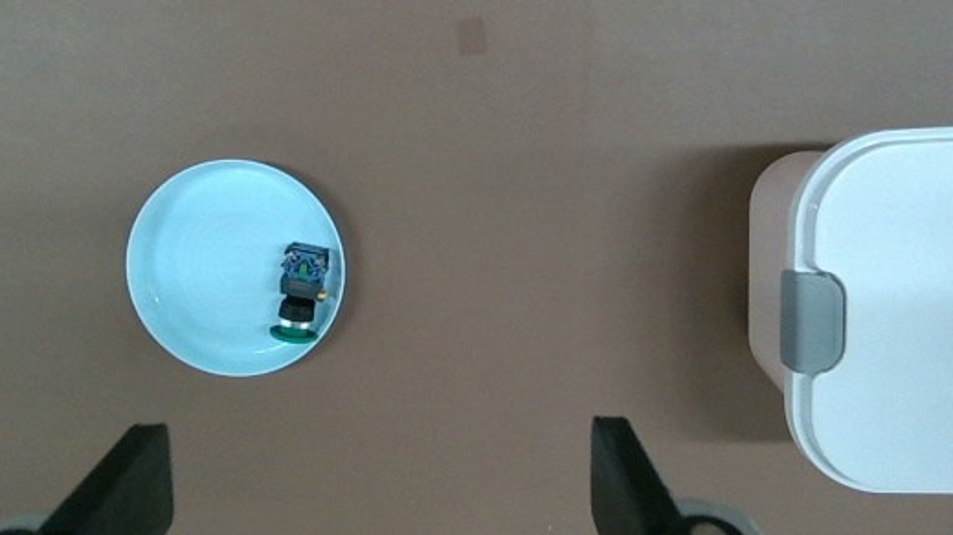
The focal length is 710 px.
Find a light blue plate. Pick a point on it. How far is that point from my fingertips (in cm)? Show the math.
Where the fingertips would meet: at (385, 431), depth ≈ 16.4 cm
Light blue plate: at (213, 232), depth ≈ 60.8 cm
Ahead = object depth - fingertip depth = 60.8 - 16.4 = 44.4 cm
Right of the fingertips ≈ -17.4 cm
Down from the fingertips ≈ -0.2 cm
Distance = √(ahead² + right² + down²) = √(44.4² + (-17.4)² + (-0.2)²) = 47.7 cm
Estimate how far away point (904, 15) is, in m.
0.576
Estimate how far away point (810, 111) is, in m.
0.585
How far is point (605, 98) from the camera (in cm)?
58.9
